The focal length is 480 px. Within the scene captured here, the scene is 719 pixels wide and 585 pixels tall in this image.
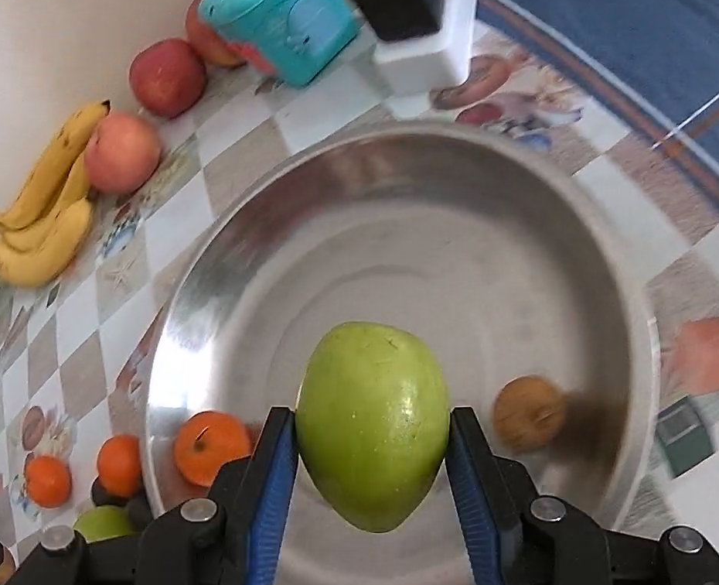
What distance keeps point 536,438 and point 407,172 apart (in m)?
0.14

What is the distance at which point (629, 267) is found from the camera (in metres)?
0.14

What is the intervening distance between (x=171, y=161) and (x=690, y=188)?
372 millimetres

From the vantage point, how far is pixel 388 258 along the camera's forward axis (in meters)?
0.23

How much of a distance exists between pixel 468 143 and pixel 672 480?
6.17 inches

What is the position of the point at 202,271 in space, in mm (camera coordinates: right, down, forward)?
(-85, -12, 247)

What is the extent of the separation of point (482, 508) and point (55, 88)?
21.36 inches

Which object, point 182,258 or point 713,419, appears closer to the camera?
point 713,419

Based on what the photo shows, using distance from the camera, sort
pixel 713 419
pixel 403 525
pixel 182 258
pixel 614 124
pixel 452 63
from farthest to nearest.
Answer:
pixel 182 258 → pixel 452 63 → pixel 614 124 → pixel 403 525 → pixel 713 419

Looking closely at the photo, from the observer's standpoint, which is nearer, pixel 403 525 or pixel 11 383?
pixel 403 525

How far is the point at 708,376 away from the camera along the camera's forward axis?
0.14 meters

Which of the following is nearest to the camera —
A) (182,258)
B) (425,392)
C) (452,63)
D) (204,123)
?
(425,392)

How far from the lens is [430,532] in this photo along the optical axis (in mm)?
168

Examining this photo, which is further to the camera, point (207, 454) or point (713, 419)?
point (207, 454)

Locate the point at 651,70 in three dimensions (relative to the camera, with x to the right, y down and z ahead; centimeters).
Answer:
(15.2, -11.7, 19.4)

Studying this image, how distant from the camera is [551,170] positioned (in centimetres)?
16.6

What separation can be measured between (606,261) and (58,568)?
0.552ft

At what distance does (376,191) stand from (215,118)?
0.666 ft

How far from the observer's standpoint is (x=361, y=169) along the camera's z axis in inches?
9.12

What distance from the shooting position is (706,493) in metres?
0.12

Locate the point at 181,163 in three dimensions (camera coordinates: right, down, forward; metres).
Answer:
(-0.145, -0.105, 0.357)

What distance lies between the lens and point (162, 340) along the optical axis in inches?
9.38

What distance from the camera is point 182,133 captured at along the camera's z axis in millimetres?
385
